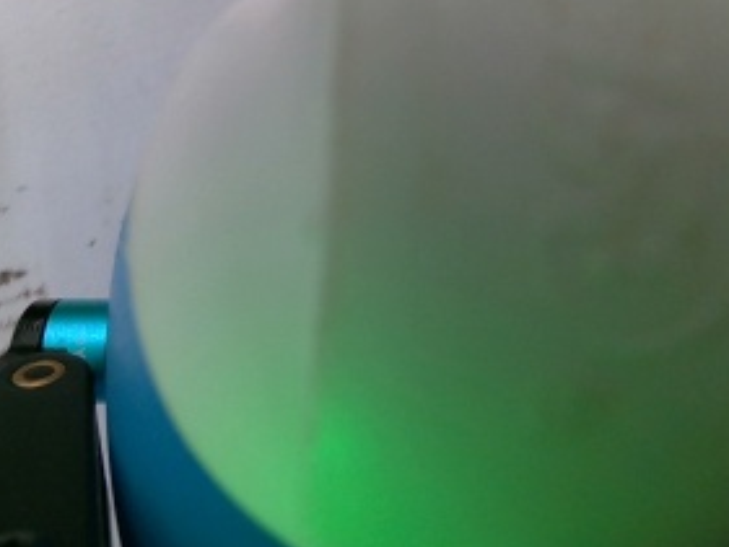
Check: the spot at (35,60) nearer than 10 cm to camera? (yes/no)
Answer: No.
Can you tell how far the spot at (11,195) is from the camera (cm)?
Answer: Roughly 24.5 cm from the viewpoint.
Along the viewing direction, how far away is the spot at (19,50) (cm)?
Answer: Approximately 26.6 cm.
How far does the spot at (9,73) lie from the point of view of this shot (cm)?
Answer: The depth is 26.2 cm.
How far away does the spot at (81,133) sit from the point where this was shot (cm)?
Answer: 26.0 cm.
How far is the spot at (99,154) from where the picture was taken (cm)?
Answer: 25.8 cm.
